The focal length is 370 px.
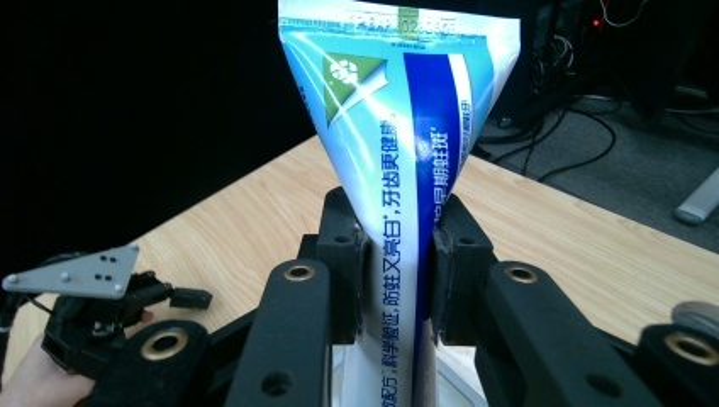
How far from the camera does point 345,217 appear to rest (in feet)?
0.277

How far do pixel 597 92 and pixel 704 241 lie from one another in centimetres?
90.2

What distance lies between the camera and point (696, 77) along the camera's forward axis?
1603mm

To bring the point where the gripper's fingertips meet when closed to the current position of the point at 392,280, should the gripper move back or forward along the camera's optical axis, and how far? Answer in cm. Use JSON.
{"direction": "back", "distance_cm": 3.0}

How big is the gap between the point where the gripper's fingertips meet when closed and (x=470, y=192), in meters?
0.371

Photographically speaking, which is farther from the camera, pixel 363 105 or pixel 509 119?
pixel 509 119

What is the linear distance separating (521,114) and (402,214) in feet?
5.528

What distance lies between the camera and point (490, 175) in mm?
475

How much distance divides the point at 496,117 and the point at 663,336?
1752mm

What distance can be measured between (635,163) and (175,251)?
1.553m

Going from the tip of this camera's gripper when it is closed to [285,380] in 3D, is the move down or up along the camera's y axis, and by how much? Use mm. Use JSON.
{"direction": "down", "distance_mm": 17}

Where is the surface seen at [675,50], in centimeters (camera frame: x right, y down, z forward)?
(100.3, -48.5, 116.0)

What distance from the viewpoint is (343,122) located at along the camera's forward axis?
0.077m

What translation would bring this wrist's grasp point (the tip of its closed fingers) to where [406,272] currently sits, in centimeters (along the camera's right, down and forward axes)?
(0.2, 0.9, -3.1)

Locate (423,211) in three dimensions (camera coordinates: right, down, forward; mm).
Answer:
(14, 2, 79)

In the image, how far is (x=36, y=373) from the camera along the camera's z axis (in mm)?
281

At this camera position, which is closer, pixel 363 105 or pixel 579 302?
pixel 363 105

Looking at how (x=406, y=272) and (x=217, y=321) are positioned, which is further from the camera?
(x=217, y=321)

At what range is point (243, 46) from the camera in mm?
747

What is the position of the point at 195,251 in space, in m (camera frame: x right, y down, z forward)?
(-0.208, 0.062, 0.470)

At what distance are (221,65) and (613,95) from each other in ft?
5.690

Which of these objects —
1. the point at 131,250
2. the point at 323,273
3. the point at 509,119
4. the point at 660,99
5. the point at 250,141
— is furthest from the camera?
the point at 509,119

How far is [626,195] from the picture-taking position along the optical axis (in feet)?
4.111

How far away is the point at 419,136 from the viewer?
0.252 feet

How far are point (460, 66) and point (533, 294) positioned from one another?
48 mm

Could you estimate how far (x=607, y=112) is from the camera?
160.9 cm

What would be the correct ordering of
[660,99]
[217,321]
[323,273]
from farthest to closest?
[660,99] → [217,321] → [323,273]
